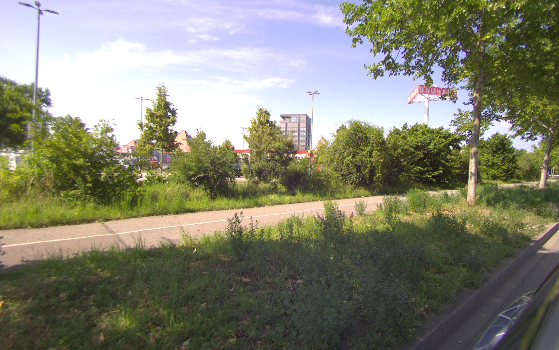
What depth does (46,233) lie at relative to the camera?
618cm

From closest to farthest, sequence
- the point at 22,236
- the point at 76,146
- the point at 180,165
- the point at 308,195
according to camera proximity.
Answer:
1. the point at 22,236
2. the point at 76,146
3. the point at 180,165
4. the point at 308,195

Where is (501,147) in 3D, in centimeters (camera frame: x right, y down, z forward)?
(3003, -313, 3839)

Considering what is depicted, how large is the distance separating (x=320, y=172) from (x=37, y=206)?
39.3ft

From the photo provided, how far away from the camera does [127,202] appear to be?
853cm

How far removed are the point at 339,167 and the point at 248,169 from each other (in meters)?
6.13

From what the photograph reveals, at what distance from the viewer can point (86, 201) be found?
8.14 metres

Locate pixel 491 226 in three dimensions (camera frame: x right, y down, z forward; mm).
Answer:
(4743, 1150, 6343)

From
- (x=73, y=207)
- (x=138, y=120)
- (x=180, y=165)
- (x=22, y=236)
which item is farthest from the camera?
(x=138, y=120)

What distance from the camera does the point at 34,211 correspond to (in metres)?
7.33

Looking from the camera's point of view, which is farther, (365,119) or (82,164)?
(365,119)

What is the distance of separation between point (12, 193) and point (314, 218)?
8.40 meters

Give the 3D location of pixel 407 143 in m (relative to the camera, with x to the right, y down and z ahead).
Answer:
(9.37, -1.95, 20.58)

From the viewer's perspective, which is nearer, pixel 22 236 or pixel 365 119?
pixel 22 236

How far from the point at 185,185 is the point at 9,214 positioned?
513 cm

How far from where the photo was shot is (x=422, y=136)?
76.0ft

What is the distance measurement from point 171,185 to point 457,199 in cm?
1171

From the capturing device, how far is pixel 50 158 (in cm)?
880

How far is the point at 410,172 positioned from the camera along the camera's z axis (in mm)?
20153

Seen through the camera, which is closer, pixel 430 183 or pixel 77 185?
pixel 77 185

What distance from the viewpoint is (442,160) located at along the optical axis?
2238 cm

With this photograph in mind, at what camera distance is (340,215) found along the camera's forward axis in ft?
29.5

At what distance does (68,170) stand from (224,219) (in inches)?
183
